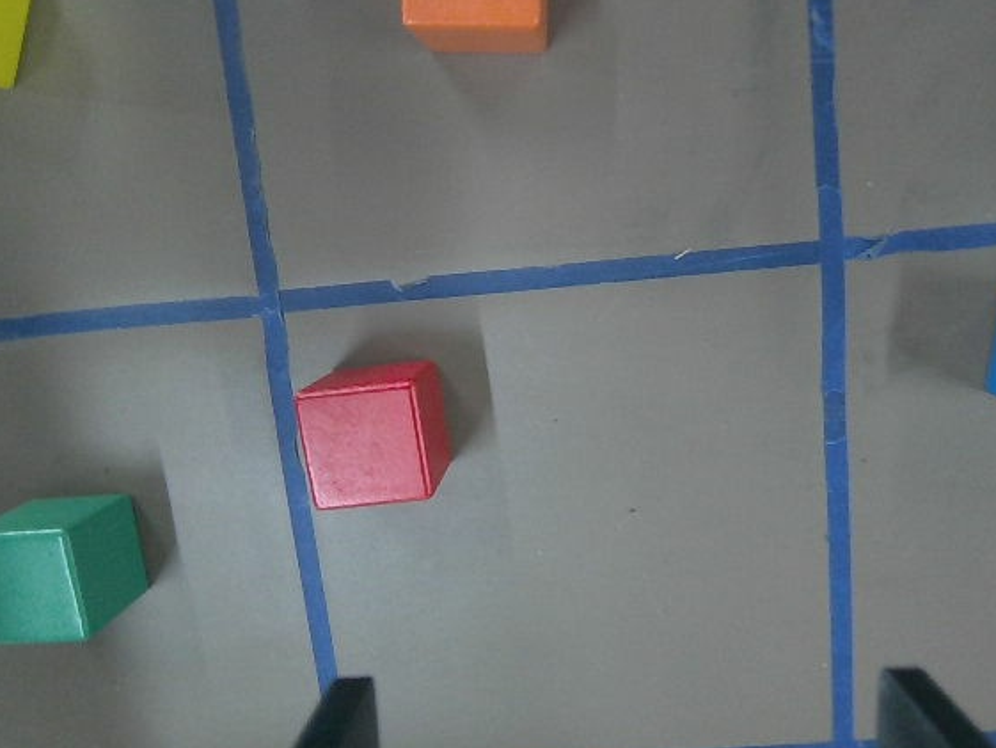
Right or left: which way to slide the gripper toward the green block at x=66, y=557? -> left
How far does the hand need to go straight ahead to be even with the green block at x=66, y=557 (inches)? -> 6.9
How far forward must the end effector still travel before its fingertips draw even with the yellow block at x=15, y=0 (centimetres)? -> 19.4
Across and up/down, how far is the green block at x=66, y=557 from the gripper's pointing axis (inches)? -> left 8.5, down 1.2
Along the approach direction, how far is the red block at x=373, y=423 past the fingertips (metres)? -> 0.167
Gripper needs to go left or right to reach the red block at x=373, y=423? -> left
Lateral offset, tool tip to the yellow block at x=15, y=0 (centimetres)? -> left 23.4
